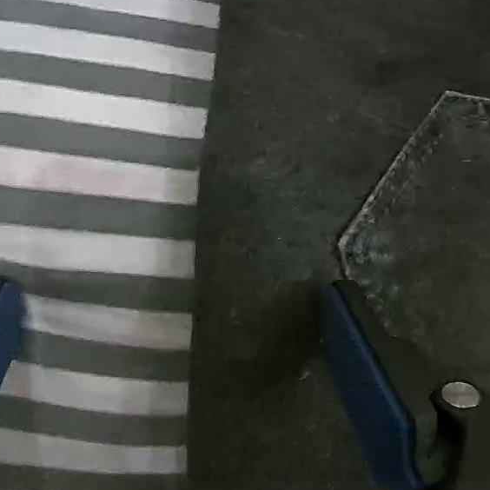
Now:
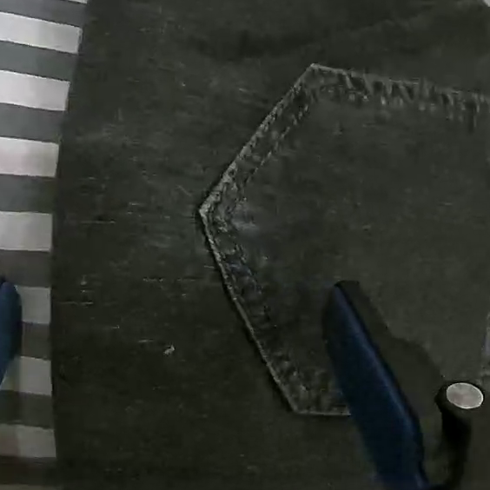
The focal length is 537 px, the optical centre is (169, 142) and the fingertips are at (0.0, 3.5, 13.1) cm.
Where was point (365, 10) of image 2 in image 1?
out of view
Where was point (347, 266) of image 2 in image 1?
[471, 294]
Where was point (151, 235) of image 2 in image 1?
[295, 266]
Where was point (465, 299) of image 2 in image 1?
out of view
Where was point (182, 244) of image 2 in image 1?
[322, 275]
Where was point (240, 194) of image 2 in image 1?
[376, 225]
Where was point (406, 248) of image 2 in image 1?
out of view
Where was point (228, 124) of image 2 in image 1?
[367, 154]
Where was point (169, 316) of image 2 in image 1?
[306, 343]
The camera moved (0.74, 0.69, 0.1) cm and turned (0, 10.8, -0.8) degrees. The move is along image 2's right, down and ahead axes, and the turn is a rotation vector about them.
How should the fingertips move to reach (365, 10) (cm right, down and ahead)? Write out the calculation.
Match in image 1: out of view, so can't triangulate
Depth ≈ 17.6 cm
Right of the camera ≈ 6.9 cm
Down from the camera ≈ -4.6 cm
From the fingertips = (right, down, depth) - fingertips = (6.9, -4.6, 17.6) - (0.0, 3.5, 13.1) = (6.9, -8.1, 4.5) cm
Between the fingers? no
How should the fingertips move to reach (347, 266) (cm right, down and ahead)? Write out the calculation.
Match in image 1: (471, 294)
Lens distortion: too large to triangulate
Depth ≈ 14.0 cm
Right of the camera ≈ 4.9 cm
Down from the camera ≈ 3.4 cm
From the fingertips = (right, down, depth) - fingertips = (4.9, 3.4, 14.0) - (0.0, 3.5, 13.1) = (4.9, -0.1, 0.9) cm
Between the fingers? maybe
